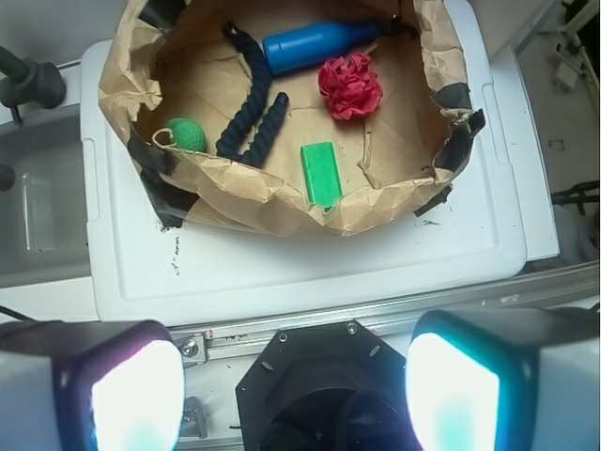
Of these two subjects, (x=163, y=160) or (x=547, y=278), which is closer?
(x=163, y=160)

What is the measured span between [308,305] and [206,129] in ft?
0.644

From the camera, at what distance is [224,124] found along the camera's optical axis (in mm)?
301

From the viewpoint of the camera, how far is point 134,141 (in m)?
0.197

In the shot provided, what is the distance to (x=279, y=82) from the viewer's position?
0.305 meters

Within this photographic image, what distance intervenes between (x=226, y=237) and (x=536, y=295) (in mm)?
306

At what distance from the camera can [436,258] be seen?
0.285m

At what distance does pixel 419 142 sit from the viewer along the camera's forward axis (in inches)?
11.44

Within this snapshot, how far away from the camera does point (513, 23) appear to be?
0.795 feet

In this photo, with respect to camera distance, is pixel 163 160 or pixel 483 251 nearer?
pixel 163 160

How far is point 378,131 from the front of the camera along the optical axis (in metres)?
0.296

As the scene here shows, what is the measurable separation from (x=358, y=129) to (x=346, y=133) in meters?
0.013

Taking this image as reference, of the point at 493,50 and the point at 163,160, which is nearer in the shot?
the point at 163,160

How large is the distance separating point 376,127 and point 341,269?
0.140 meters

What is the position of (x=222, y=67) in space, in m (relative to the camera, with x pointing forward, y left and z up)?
(0.306, 0.064, 0.164)

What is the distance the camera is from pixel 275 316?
28.9 cm

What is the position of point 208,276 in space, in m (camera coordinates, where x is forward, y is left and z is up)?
(0.292, 0.073, -0.044)

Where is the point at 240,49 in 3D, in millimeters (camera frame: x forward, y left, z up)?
(299, 44, 179)

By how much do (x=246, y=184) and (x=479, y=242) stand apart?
233 mm

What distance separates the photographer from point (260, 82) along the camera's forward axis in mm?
288

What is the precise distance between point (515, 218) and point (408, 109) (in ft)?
0.481
